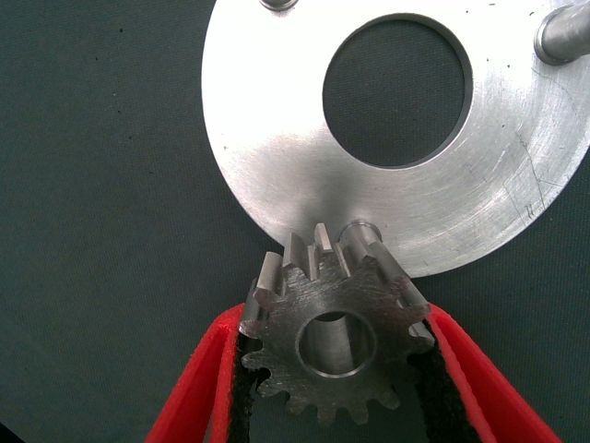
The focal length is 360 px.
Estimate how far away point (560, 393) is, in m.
0.157
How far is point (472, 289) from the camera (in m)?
0.145
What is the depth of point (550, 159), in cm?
12.5
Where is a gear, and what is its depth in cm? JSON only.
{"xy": [335, 311], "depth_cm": 7.4}
